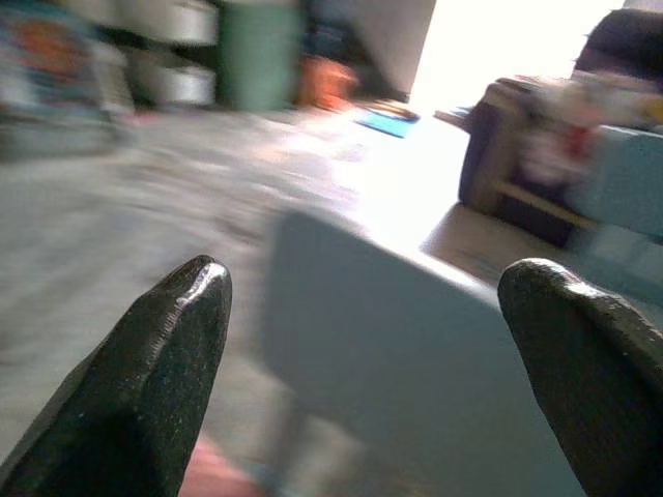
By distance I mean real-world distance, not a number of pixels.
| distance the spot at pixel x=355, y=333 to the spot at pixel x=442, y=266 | 96 millimeters |
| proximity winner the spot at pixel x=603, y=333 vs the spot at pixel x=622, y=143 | the spot at pixel x=603, y=333 |
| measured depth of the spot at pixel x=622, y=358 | 64 millimeters |
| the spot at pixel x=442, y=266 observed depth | 324 millimeters |
